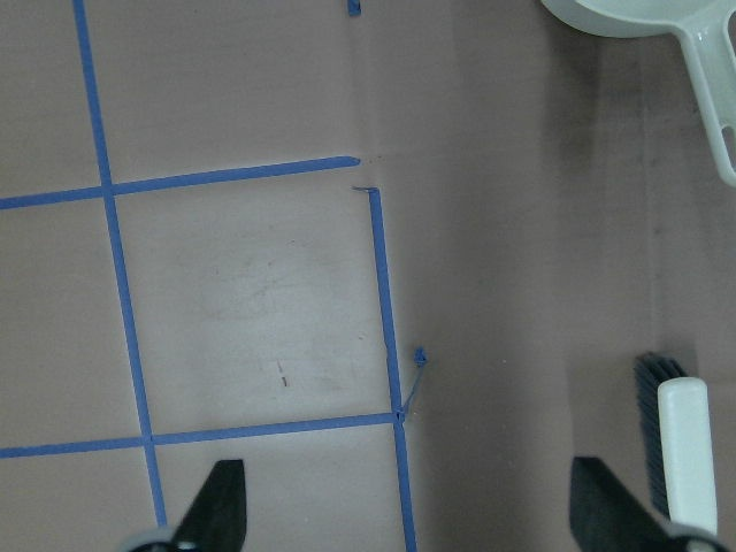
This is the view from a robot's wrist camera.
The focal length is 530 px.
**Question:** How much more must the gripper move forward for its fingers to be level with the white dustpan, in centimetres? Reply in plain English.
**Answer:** The forward distance from the fingertips along the gripper's axis to the white dustpan is 27.0 centimeters.

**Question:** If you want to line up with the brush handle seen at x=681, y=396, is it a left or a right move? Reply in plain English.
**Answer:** In this image, the brush handle seen at x=681, y=396 sits on the gripper's right.

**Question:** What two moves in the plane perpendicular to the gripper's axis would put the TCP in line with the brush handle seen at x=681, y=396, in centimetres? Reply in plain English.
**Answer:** In the end effector's frame, pointing the fingers straight at the brush handle seen at x=681, y=396 calls for a shift of 23.6 centimeters right and 6.8 centimeters down.

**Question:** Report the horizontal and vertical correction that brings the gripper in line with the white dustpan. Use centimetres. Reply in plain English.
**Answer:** For a straight-on approach to the white dustpan, shift the end effector 23.4 centimeters right and 22.3 centimeters up.

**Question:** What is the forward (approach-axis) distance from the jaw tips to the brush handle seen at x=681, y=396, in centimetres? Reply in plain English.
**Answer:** For the fingertips to be even with the brush handle seen at x=681, y=396, the arm must advance 26.5 centimeters.

